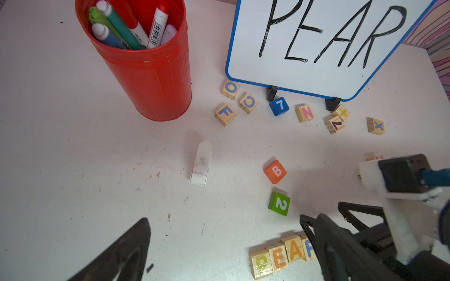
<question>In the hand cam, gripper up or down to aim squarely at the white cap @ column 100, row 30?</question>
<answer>up</answer>
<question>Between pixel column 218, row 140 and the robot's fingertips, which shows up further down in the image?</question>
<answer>The robot's fingertips.</answer>
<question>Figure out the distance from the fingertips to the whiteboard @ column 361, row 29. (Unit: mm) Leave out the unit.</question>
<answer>365</answer>
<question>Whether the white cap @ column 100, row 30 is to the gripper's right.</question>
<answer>No.</answer>
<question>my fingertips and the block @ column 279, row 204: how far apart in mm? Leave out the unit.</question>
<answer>205</answer>
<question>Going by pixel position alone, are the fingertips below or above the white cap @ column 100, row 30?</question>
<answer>Below.</answer>
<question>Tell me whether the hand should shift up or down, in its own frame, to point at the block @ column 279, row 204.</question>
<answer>down</answer>
